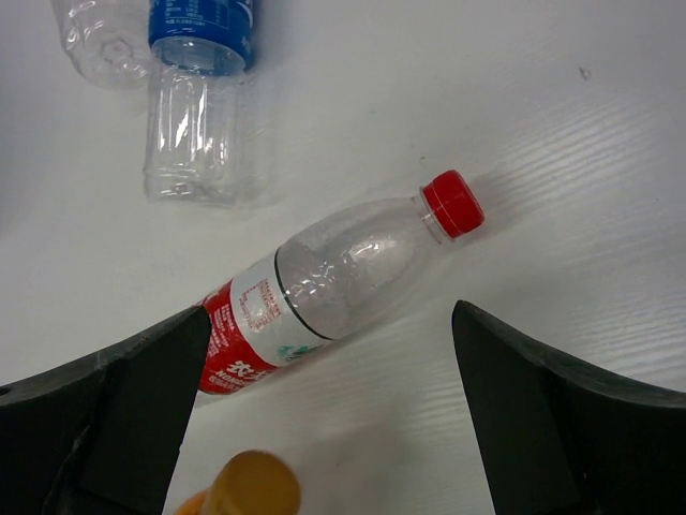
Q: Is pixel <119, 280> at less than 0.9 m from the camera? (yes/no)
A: yes
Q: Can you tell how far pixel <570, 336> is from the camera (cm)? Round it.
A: 22 cm
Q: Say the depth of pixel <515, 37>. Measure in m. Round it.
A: 0.23 m
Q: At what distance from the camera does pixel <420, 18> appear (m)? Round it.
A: 0.25 m
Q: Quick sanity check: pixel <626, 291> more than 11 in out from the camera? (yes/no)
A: no
